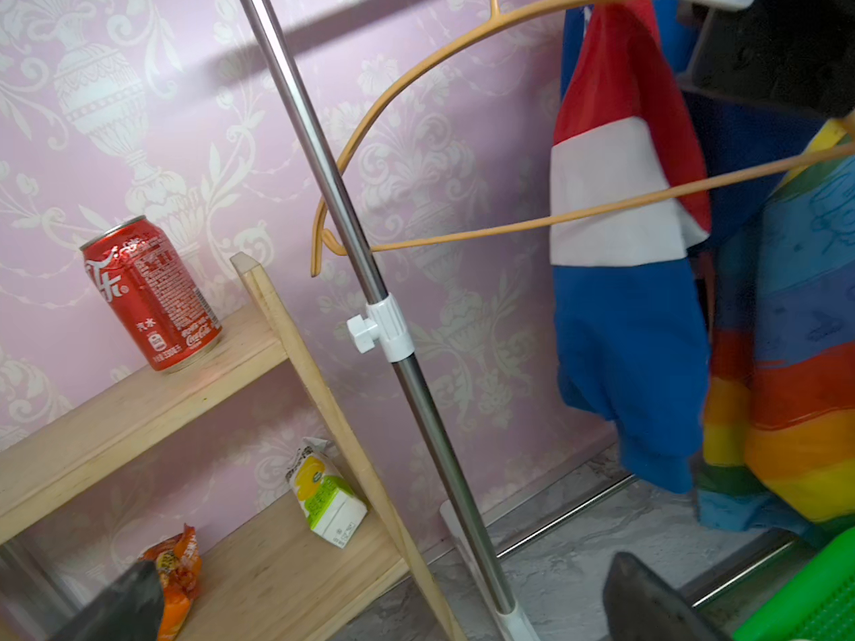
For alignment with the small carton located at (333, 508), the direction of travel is left.
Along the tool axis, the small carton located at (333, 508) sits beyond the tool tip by 0.243 meters.
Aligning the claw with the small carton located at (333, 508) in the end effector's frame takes 0.048 meters left and 0.251 meters down.
